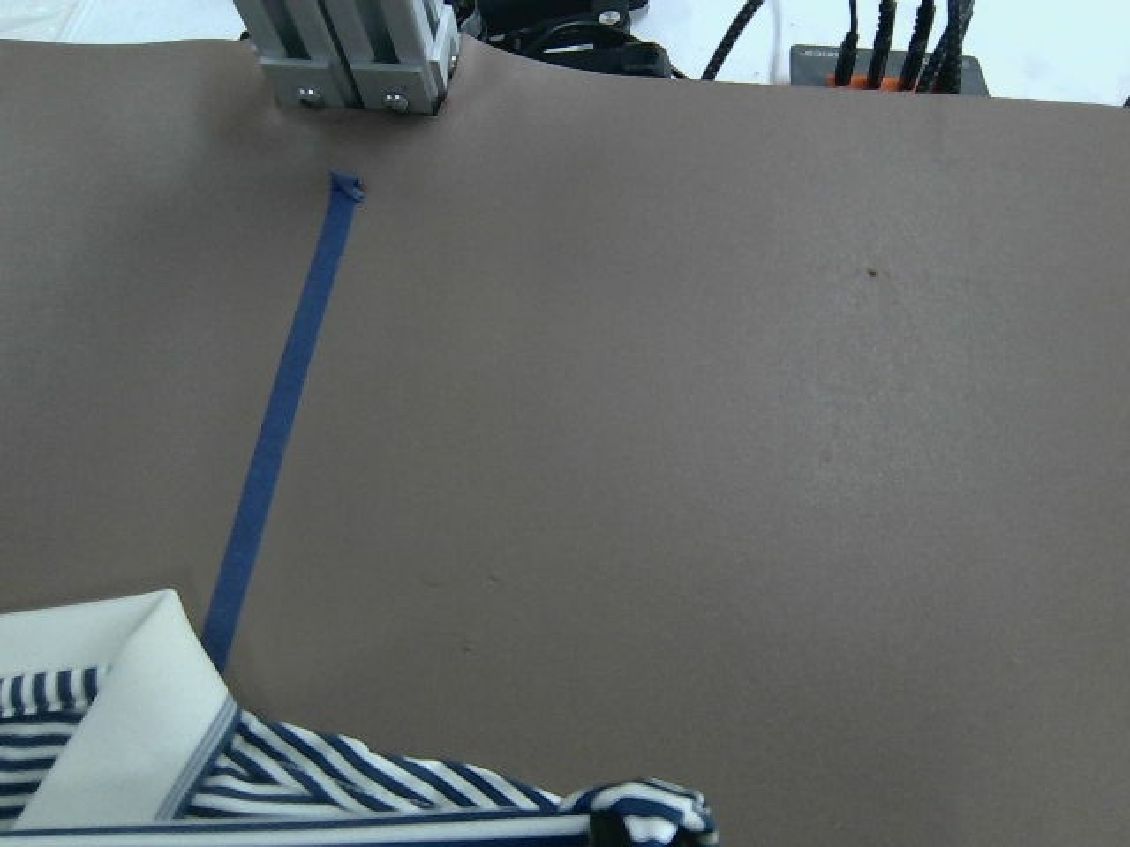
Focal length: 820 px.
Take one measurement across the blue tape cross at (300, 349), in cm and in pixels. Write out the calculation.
Actual size ≈ 17.1 cm
Opposite edges: (212, 661), (350, 176)
Size in pixels = sqrt((350 - 212)^2 + (661 - 176)^2) = 504 px
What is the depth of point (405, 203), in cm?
29.3
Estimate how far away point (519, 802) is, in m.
0.21
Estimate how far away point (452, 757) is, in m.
0.22
